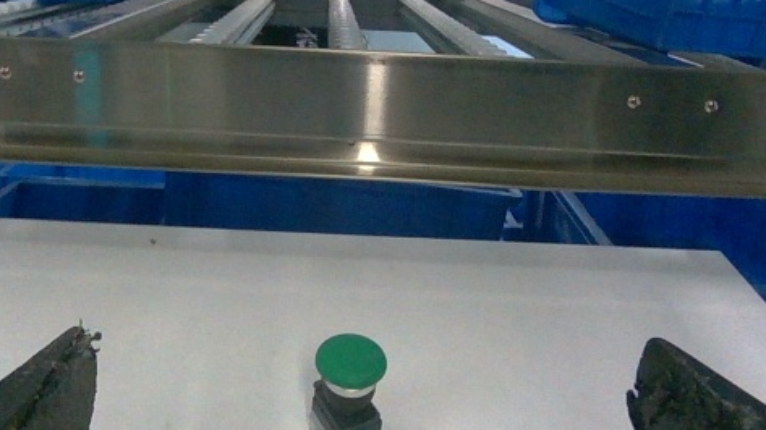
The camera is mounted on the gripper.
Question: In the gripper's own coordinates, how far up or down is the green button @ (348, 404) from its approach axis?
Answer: down 19.6 centimeters

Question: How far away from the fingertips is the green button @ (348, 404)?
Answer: 26.0 centimeters

